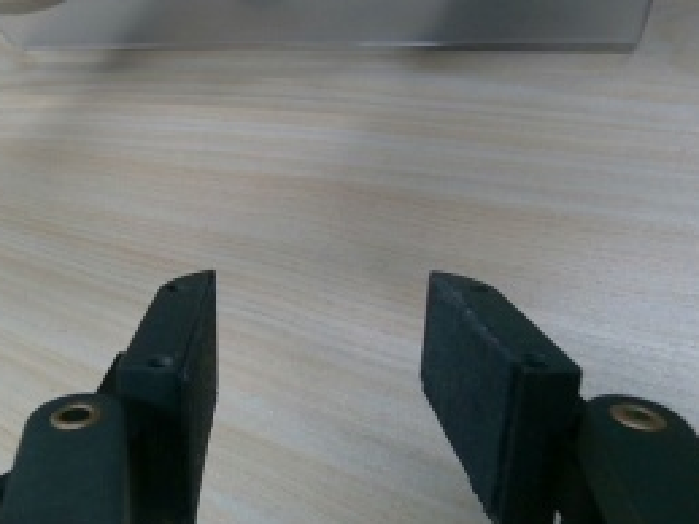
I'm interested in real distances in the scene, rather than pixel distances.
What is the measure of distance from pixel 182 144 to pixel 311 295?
0.301 ft

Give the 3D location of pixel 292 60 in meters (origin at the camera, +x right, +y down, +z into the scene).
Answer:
(-0.022, -0.076, 0.224)

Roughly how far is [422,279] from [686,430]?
9.2cm

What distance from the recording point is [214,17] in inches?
8.93

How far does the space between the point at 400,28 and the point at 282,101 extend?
0.05 m

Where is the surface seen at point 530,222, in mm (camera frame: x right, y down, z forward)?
(46, -10, 161)

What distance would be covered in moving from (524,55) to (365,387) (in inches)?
4.59

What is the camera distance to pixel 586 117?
17.4 centimetres

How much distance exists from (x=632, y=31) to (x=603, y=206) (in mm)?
55

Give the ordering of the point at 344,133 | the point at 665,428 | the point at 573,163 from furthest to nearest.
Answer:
1. the point at 344,133
2. the point at 573,163
3. the point at 665,428

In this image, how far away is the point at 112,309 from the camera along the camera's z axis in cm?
18.5

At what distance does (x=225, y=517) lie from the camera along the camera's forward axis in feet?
0.46

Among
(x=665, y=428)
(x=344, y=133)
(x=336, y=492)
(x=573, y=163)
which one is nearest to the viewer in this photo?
(x=665, y=428)

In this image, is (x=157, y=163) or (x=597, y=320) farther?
(x=157, y=163)

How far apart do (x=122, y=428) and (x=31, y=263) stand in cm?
17.3

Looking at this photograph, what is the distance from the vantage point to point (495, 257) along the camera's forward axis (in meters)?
0.16

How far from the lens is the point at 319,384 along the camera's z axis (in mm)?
152

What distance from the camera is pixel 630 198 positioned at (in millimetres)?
157

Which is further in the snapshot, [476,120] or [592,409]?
[476,120]

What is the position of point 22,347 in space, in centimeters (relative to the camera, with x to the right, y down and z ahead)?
(-11.2, 2.9, 18.7)

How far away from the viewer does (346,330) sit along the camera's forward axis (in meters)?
0.16

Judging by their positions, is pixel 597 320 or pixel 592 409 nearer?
pixel 592 409

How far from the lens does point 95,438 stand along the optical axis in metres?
0.06
